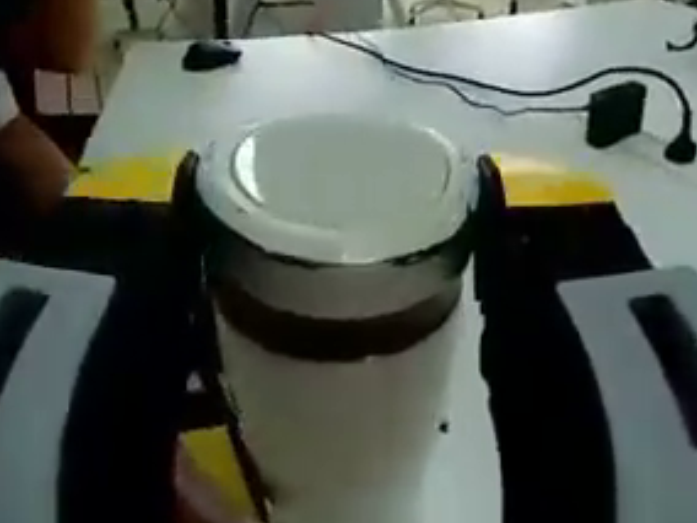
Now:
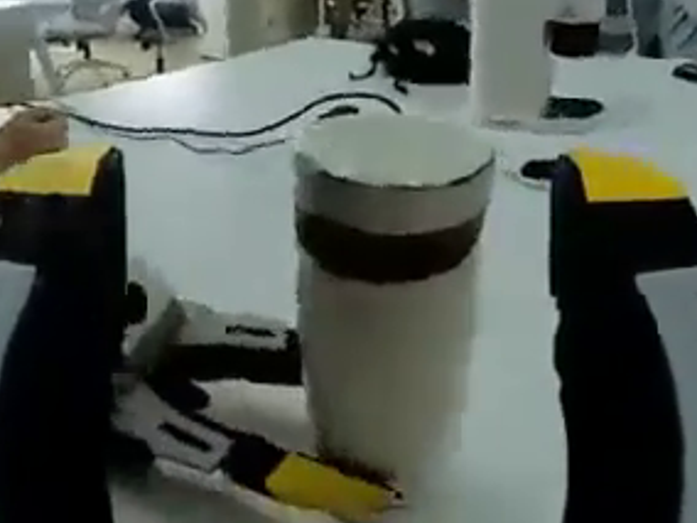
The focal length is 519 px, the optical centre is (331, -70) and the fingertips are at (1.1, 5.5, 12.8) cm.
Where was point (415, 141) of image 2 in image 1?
[369, 177]
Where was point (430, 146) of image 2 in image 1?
[393, 188]
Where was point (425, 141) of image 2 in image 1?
[384, 179]
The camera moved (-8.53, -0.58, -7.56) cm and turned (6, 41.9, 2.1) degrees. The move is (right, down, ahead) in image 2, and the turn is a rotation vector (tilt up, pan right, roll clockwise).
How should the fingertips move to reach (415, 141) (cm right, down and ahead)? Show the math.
Match in image 1: (369, 177)
Lens distortion: noticeable, but triangulation still works here
With the camera's turn undone = (369, 177) rotated by (-6, -41.9, -2.1) degrees = (-69, 333)
Parallax in x = -69 − 415 = -484 px
Pixels from centre = -69 − 331 = -400 px
Depth = (focal length × move right − pixels from centre × move ahead) ÷ parallax = (519 × (-8.53) − (-400) × (-7.56)) ÷ (-484) = (-4427.07 − 3024) ÷ (-484) = -7451.07 ÷ (-484) = 15.4 cm
Right of the camera ≈ 2.7 cm
Down from the camera ≈ 6.7 cm
Offset = (right, down, depth) − fingertips = (2.7, 6.7, 15.4) − (1.1, 5.5, 12.8) = (1.6, 1.2, 2.6) cm
Would closing now pinch that exact spot? no
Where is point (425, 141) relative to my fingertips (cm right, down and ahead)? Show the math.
Match in image 1: (384, 179)
Lens distortion: noticeable, but triangulation still works here
With the camera's turn undone = (384, 179) rotated by (-6, -41.9, -2.1) degrees = (-44, 326)
Parallax in x = -44 − 425 = -469 px
Pixels from centre = -44 − 331 = -375 px
Depth = (focal length × move right − pixels from centre × move ahead) ÷ parallax = (519 × (-8.53) − (-375) × (-7.56)) ÷ (-469) = (-4427.07 − 2835) ÷ (-469) = -7262.07 ÷ (-469) = 15.5 cm
Right of the camera ≈ 3.0 cm
Down from the camera ≈ 6.8 cm
Offset = (right, down, depth) − fingertips = (3.0, 6.8, 15.5) − (1.1, 5.5, 12.8) = (1.9, 1.3, 2.7) cm
Would closing now pinch that exact spot? no
